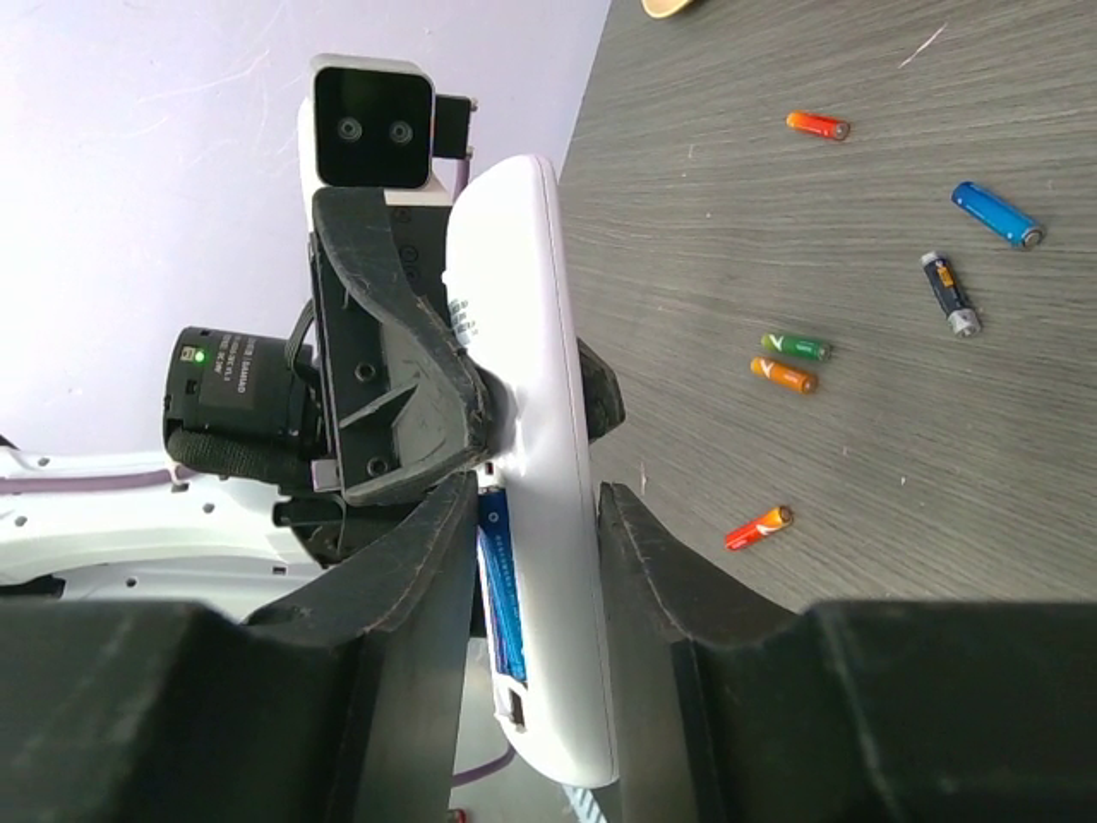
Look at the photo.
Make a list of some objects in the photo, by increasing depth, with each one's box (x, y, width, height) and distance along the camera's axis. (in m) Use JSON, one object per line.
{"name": "blue battery", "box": [478, 489, 48, 193], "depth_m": 0.149}
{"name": "blue battery", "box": [951, 182, 95, 68], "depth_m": 0.263}
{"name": "black battery", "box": [920, 252, 60, 86], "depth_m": 0.270}
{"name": "orange battery", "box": [725, 506, 67, 44], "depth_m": 0.338}
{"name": "green battery", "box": [761, 334, 70, 28], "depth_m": 0.340}
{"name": "orange battery", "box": [751, 357, 67, 37], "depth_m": 0.342}
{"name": "orange battery", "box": [787, 111, 63, 30], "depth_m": 0.357}

